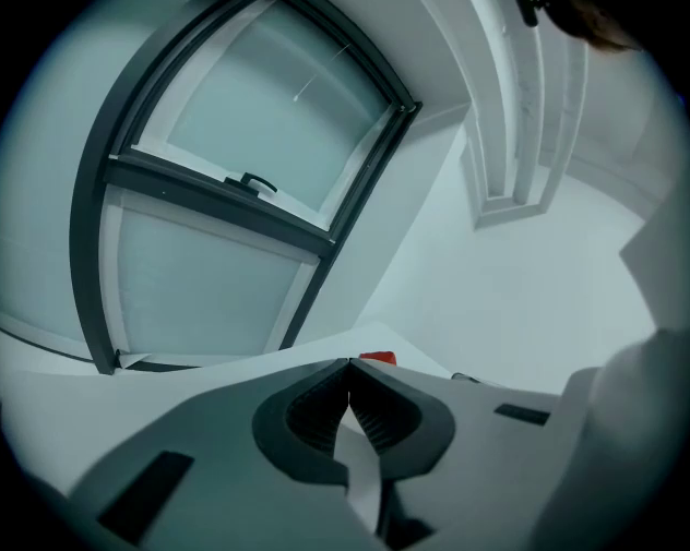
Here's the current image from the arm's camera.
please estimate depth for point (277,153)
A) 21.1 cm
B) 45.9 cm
B)

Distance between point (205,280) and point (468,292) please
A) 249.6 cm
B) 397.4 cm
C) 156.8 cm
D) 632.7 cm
C)

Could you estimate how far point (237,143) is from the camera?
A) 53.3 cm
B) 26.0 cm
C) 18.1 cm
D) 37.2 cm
D)

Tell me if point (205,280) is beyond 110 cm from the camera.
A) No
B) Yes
A)

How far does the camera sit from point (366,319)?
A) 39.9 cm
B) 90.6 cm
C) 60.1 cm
C)

